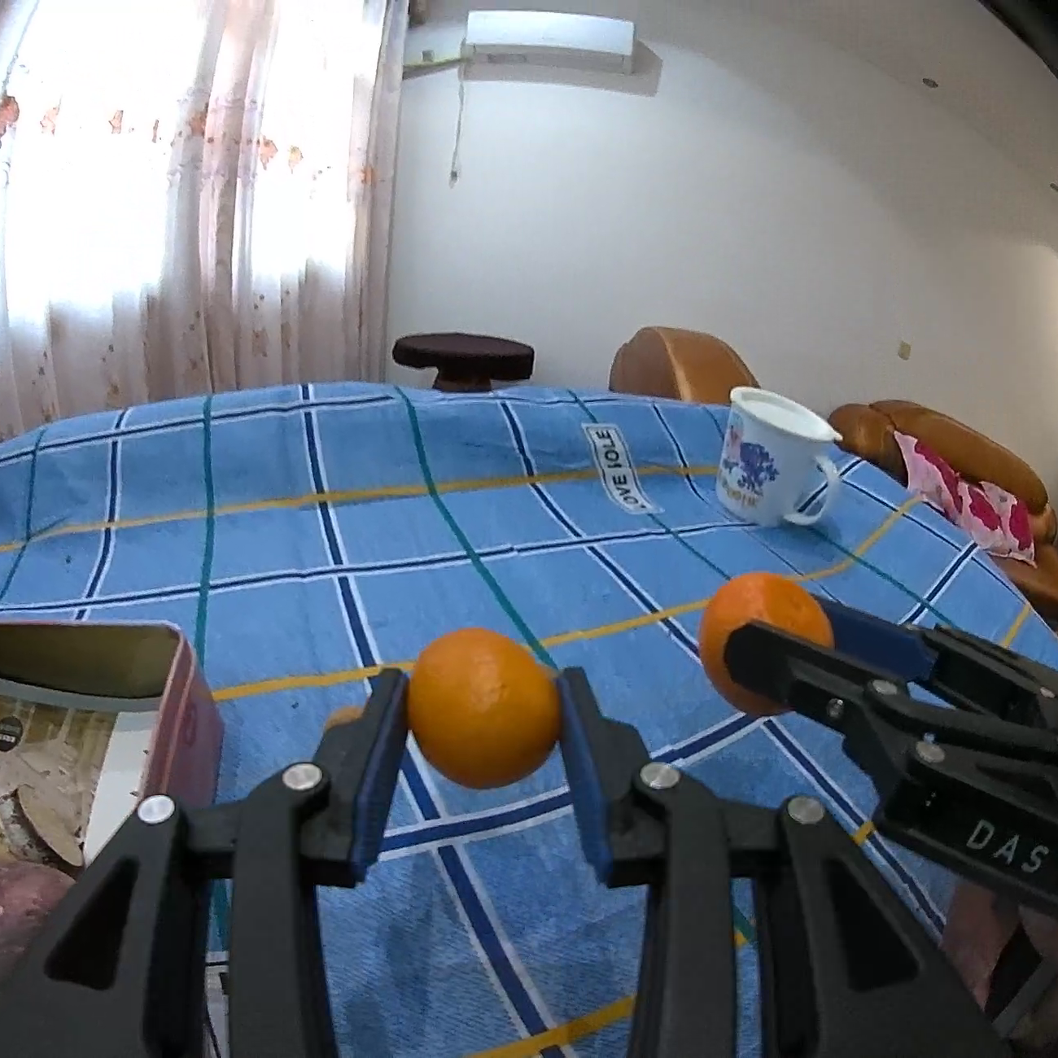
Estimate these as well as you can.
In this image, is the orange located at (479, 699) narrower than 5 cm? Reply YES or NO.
YES
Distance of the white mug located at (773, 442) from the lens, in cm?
33.1 cm
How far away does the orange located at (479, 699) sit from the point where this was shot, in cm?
10.3 cm
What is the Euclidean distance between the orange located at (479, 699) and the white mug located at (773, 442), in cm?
34.3 cm
